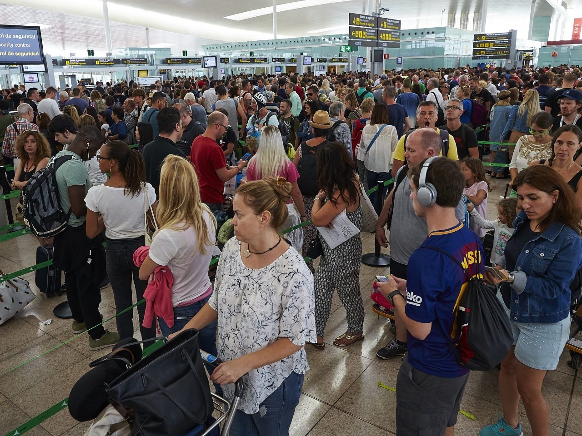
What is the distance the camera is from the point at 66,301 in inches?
190

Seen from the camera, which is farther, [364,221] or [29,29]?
[29,29]

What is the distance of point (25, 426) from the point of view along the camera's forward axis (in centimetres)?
220

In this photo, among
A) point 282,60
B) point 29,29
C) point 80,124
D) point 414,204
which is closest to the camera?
point 414,204

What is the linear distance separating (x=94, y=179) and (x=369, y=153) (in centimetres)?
355

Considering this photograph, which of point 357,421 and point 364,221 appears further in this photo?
point 364,221

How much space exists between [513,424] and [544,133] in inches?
147

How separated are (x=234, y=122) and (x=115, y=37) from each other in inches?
2160

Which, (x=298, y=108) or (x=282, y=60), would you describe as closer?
(x=298, y=108)

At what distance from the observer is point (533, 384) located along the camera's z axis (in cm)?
255

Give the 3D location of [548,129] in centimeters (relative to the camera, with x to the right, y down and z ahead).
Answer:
(302, -104, 536)

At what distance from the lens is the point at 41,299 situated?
502cm

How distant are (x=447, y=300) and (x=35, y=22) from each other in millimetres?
54843

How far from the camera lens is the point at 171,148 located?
4.61 metres

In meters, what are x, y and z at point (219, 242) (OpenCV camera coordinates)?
(-0.66, 0.23, 4.15)

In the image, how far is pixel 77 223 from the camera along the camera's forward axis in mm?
3756

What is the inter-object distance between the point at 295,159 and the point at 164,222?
3.10m

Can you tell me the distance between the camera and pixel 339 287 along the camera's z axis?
12.4 feet

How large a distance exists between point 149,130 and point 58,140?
217 centimetres

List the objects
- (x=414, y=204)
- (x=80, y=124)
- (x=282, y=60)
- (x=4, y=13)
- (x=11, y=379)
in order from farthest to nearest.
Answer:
(x=4, y=13), (x=282, y=60), (x=80, y=124), (x=11, y=379), (x=414, y=204)

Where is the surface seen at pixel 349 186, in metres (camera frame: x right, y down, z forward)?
(0.45, -0.24, 3.51)

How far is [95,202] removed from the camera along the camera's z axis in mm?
3257

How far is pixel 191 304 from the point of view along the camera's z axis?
283 cm
